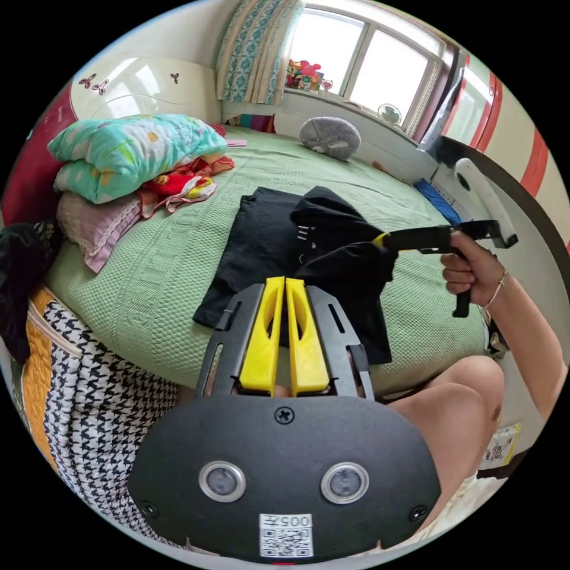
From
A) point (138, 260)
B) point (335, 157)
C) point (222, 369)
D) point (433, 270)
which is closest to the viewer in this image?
point (222, 369)

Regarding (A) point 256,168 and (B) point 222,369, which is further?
(A) point 256,168

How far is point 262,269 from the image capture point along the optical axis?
0.253m

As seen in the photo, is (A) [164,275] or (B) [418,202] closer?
(A) [164,275]

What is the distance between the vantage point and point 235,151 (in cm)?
56.4

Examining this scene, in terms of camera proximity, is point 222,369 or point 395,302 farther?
point 395,302

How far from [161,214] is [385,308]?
48.9 cm

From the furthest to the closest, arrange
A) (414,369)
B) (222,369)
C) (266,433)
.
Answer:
(414,369)
(222,369)
(266,433)

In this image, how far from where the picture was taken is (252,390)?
0.062 metres

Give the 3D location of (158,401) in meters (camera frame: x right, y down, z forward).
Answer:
(-0.327, 0.283, 0.286)

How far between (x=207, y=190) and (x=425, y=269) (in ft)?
2.007

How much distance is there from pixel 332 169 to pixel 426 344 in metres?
0.797

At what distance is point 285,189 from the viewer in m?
0.411

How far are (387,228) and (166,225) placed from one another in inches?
22.35

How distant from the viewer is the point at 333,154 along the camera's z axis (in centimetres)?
86.1

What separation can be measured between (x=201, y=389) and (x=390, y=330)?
30.6cm

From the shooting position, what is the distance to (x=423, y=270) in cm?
37.5

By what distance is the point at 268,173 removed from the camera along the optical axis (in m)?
0.478

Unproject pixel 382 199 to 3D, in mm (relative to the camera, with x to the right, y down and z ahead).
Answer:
(396, -373, 575)

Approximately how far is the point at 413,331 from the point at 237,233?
0.380 m

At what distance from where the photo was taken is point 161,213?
0.271m

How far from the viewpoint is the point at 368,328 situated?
24.5 centimetres

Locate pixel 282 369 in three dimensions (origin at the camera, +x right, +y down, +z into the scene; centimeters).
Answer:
(-0.6, 11.0, 21.4)
